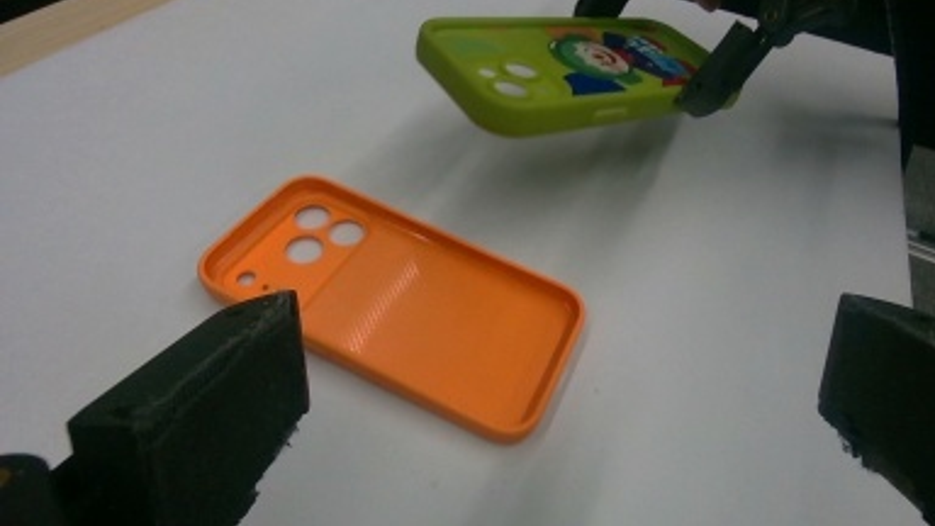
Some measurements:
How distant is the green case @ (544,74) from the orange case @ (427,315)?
0.112m

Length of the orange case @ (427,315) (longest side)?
0.155m

